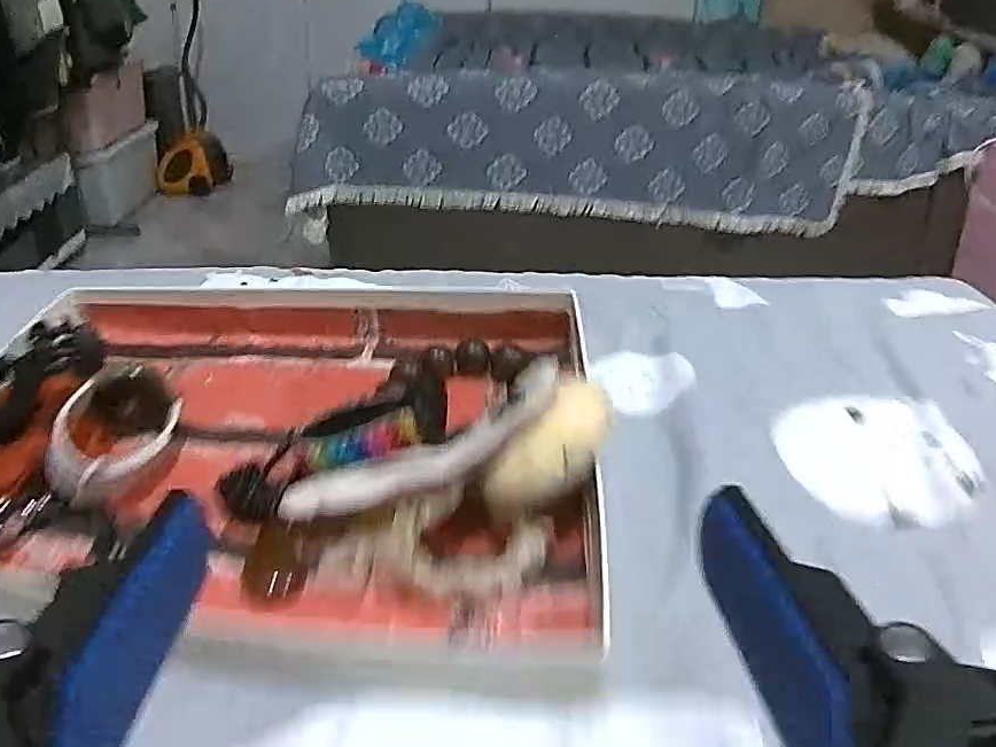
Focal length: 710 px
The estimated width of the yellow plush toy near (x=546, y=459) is 3 centimetres.
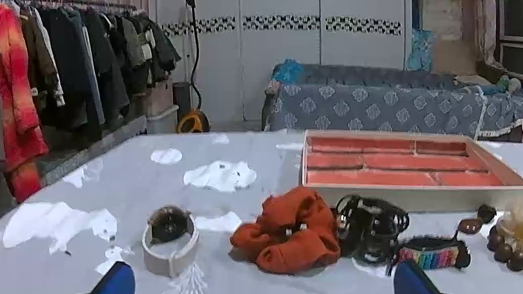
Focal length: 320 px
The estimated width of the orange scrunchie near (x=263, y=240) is 9 centimetres.
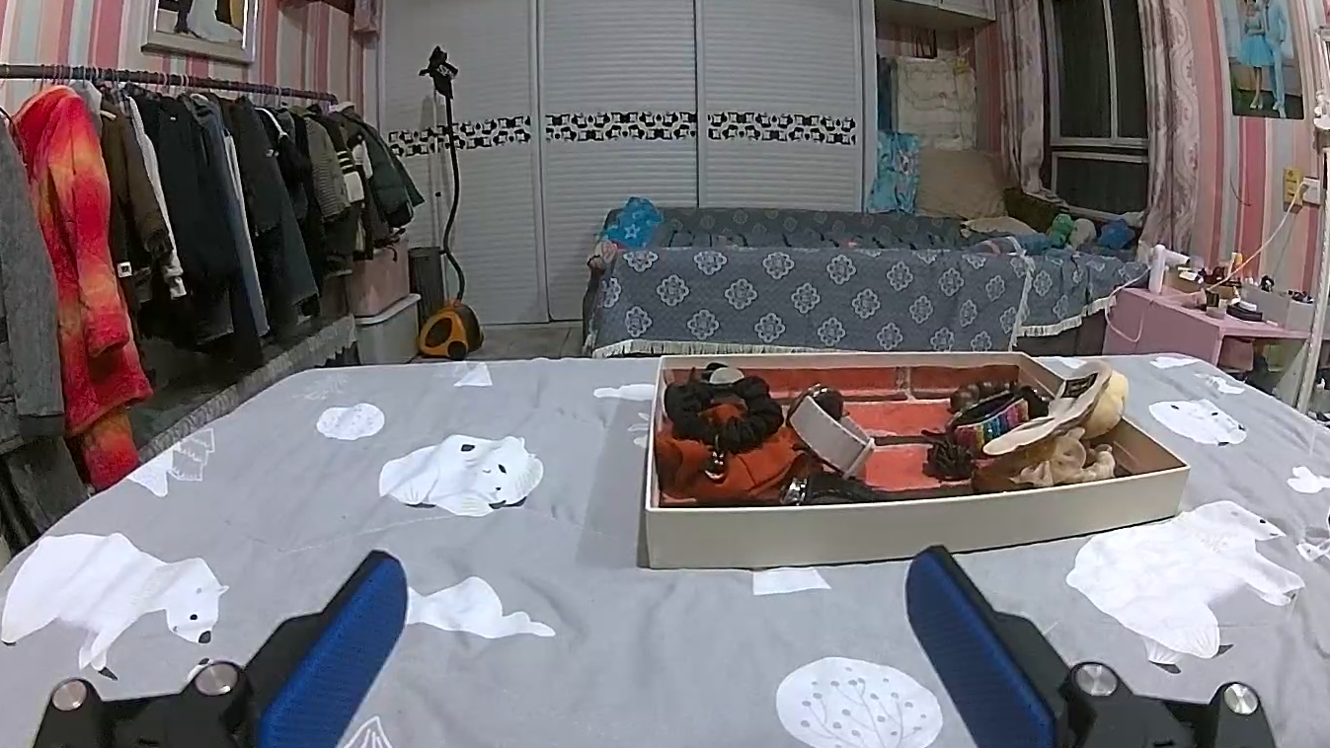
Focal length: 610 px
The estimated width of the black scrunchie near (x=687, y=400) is 6 centimetres.
